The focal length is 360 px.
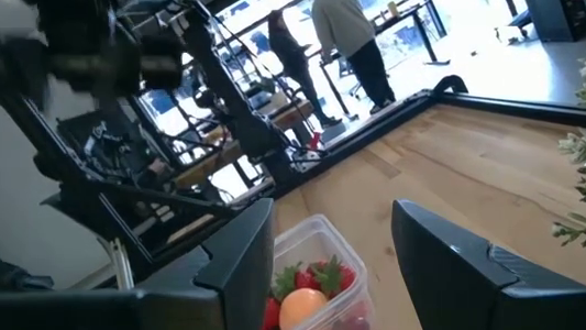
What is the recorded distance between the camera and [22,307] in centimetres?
3.6

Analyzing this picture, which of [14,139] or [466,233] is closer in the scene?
[466,233]

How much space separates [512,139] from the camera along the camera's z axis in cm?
47.4

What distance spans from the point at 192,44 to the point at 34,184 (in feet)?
9.234

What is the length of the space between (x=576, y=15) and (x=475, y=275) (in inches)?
138.68

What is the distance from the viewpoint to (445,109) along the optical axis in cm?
69.6

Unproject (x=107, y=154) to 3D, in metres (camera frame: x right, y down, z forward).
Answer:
(-0.920, -0.053, 1.807)

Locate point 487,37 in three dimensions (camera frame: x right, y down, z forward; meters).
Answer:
(2.071, -1.351, 3.654)

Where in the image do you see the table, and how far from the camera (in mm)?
[442,176], 492 mm

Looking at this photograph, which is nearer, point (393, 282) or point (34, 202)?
point (393, 282)

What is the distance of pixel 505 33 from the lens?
3363mm

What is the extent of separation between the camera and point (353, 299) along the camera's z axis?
1.000ft

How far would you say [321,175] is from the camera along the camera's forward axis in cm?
74.7

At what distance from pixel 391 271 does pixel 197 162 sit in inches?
62.95

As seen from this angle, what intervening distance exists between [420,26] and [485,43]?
72.4 centimetres

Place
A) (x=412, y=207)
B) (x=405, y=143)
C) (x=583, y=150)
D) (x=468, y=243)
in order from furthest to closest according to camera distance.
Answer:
(x=405, y=143)
(x=583, y=150)
(x=412, y=207)
(x=468, y=243)

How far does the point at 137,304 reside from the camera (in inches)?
1.39

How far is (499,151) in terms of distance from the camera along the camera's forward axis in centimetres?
46.4
